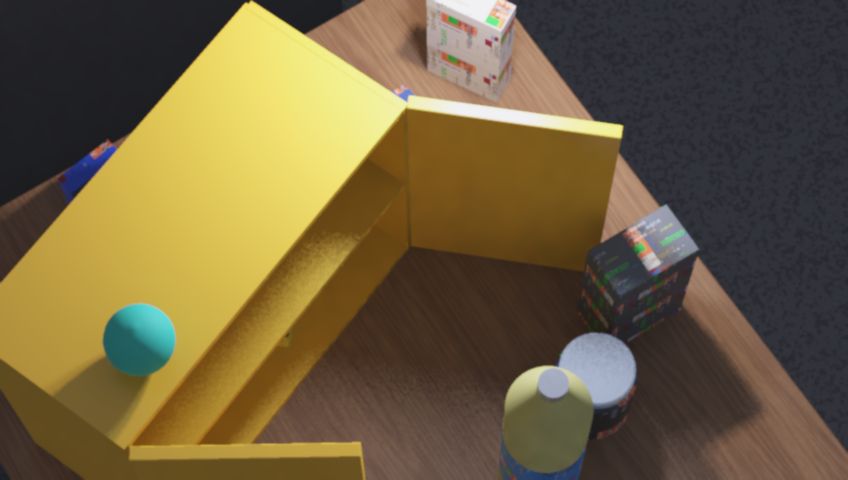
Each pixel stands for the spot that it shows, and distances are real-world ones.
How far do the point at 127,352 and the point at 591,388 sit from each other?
21.20 inches

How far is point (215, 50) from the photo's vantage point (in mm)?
1970

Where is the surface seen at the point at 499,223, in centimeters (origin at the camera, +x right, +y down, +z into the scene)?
(8.3, -1.8, 216.9)

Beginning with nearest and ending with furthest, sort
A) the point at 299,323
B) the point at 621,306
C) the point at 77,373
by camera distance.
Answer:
the point at 77,373, the point at 621,306, the point at 299,323

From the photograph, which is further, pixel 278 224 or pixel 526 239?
pixel 526 239

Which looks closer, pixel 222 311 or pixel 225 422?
pixel 222 311

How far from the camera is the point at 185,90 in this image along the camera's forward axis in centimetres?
195.3

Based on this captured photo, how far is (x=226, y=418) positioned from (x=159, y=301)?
0.350 m

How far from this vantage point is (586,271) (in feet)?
6.956

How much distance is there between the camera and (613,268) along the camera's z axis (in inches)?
81.37

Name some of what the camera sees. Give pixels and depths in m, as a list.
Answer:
- jar (603, 378): 2.085 m

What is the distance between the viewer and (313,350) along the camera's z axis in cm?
221.5

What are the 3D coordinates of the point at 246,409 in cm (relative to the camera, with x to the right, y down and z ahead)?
(-19.7, 18.9, 218.9)

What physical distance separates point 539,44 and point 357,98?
144.8 cm

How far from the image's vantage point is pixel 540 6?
11.114 feet

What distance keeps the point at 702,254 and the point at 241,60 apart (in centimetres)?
140.9

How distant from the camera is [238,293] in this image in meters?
1.869

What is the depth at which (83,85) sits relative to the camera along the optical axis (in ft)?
9.526
